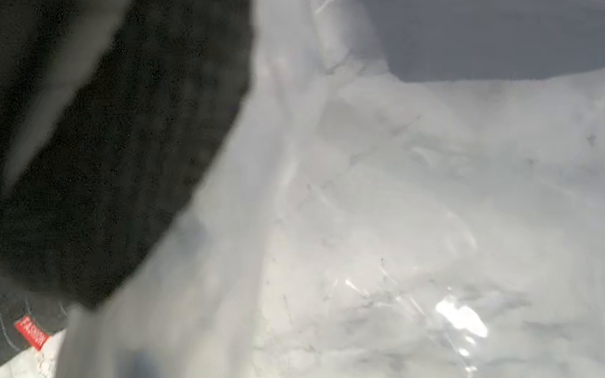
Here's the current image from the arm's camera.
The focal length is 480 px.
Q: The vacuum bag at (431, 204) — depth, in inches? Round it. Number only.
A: 10
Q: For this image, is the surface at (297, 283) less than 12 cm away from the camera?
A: No.
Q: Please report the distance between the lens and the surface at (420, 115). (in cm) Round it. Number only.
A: 27
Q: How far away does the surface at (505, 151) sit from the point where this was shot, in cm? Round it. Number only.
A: 28
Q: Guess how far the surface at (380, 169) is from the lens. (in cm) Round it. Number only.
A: 26
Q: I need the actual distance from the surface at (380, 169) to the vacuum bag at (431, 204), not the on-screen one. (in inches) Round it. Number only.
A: 1
